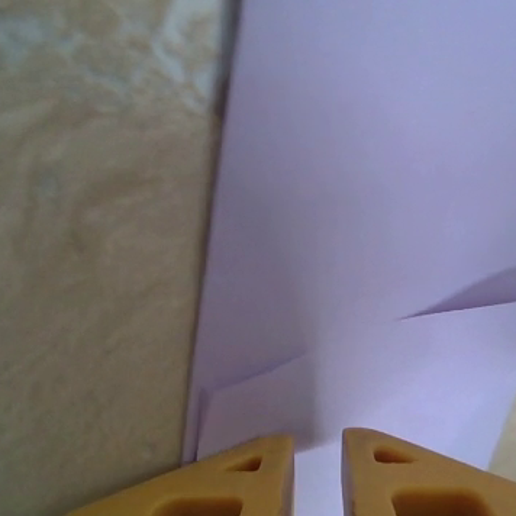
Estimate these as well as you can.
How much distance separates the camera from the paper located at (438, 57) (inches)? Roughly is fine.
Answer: 3 inches
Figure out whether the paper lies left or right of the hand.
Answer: right
